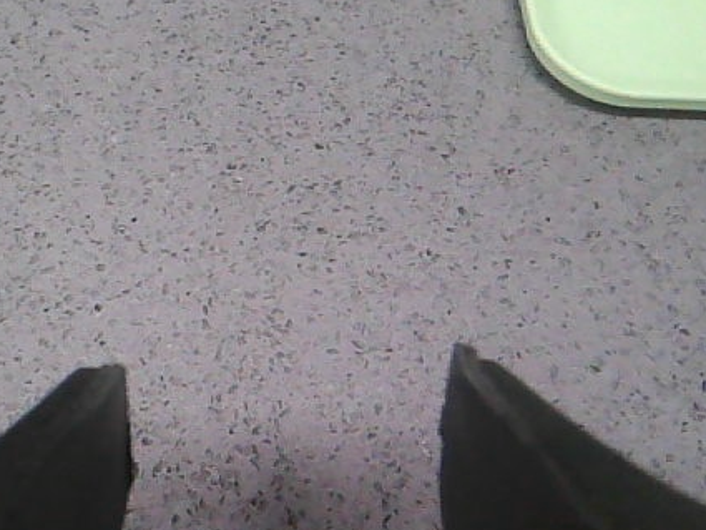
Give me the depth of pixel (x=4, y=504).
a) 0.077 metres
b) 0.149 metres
a
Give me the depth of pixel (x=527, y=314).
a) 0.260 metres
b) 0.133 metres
a
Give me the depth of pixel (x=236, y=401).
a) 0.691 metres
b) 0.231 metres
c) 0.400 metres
b
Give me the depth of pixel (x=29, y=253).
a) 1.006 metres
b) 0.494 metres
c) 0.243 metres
c
